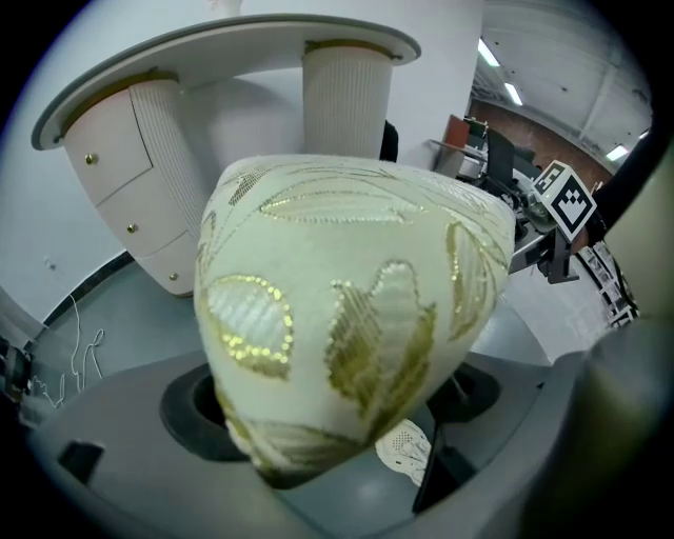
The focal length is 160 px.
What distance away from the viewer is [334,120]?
17.68 inches
